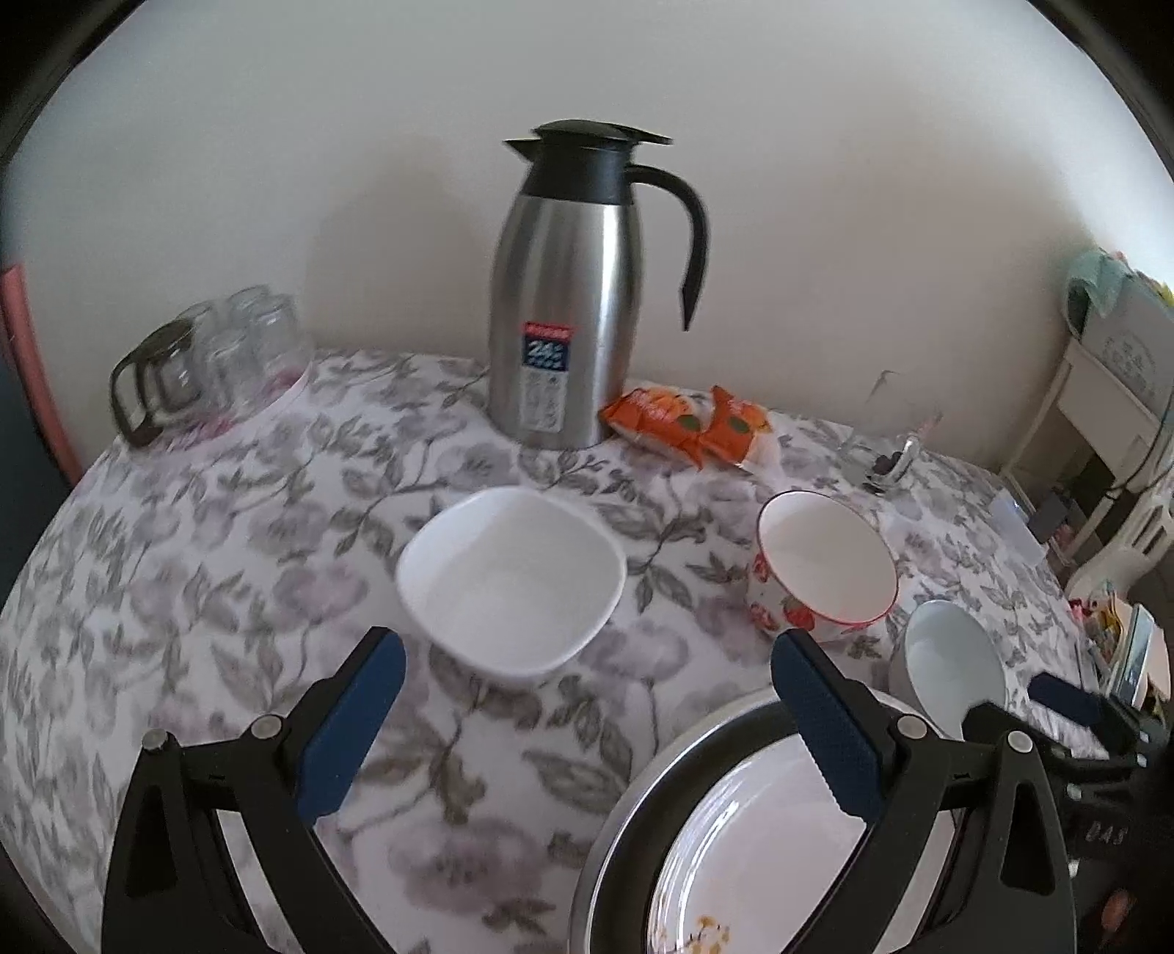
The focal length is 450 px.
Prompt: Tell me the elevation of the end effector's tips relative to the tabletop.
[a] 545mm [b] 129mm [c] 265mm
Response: b

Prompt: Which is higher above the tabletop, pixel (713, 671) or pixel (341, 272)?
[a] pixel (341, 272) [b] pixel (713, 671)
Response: a

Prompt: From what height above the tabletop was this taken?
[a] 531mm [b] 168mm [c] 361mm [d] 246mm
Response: d

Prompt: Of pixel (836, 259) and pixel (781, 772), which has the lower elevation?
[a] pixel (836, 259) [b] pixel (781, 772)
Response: b

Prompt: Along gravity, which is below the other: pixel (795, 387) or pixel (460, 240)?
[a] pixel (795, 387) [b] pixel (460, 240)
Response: a

